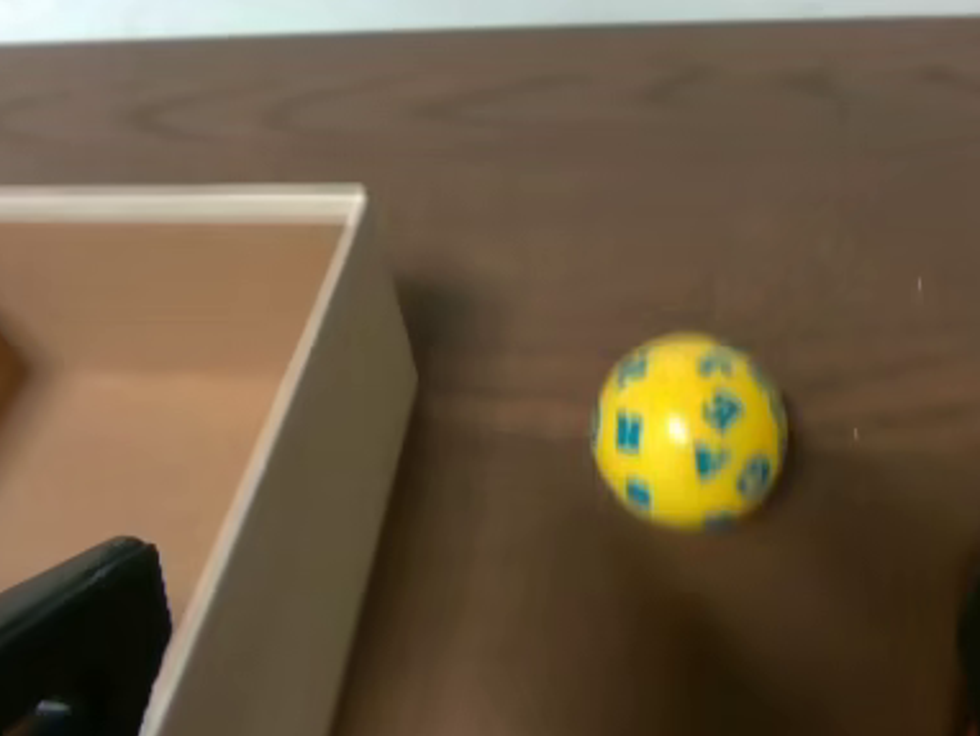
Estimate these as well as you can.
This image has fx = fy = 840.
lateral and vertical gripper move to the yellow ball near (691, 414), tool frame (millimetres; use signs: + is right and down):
[+43, +65]
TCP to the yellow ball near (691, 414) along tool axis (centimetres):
15
